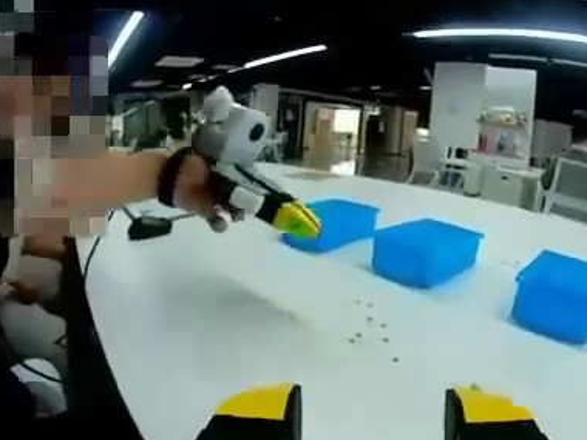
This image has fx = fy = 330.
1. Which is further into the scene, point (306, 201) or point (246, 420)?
Point (306, 201)
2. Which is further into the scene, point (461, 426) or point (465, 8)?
Point (465, 8)
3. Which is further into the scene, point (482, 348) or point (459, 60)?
Point (459, 60)
